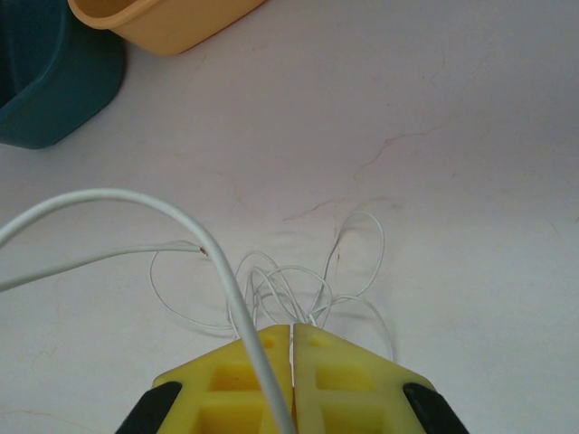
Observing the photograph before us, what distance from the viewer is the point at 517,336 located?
0.18 meters

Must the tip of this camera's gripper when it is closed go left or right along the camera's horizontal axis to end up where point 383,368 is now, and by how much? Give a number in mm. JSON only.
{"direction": "right", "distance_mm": 17}

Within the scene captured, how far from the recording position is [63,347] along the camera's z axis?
0.30 metres

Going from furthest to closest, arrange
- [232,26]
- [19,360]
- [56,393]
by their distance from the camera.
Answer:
[19,360] → [56,393] → [232,26]

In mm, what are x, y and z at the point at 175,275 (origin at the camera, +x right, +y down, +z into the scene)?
(-84, 43, 264)

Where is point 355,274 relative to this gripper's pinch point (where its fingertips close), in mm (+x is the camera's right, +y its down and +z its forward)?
(39, 1, 119)

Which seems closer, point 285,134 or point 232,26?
point 285,134

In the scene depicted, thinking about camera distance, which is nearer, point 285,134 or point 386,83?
point 386,83

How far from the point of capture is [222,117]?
0.27 m

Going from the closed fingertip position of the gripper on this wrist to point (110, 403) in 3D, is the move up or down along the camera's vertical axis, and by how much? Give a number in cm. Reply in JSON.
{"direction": "down", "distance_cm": 11.1}

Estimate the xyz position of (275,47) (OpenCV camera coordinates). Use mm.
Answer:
(-9, -122, 254)

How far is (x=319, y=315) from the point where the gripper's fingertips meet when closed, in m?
0.13

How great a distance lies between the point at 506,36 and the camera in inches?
7.71

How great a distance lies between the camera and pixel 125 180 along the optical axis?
0.30m

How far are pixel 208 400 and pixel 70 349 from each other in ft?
1.00

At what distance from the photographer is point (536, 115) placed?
18.6 cm

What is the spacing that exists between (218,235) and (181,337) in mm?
79

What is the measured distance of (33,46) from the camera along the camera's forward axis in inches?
14.43

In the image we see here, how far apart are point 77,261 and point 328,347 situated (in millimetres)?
293

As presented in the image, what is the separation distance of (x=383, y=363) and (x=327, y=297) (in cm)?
14.8

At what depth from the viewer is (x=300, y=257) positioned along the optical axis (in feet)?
0.75

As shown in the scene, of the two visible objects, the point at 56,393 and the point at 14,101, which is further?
the point at 56,393

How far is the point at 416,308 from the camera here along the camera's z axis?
0.20 m

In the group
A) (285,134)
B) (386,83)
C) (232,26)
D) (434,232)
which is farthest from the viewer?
(232,26)

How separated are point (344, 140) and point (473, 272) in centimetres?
10.7

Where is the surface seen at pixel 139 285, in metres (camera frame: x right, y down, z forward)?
(-0.115, 0.053, 0.276)

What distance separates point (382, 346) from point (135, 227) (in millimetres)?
206
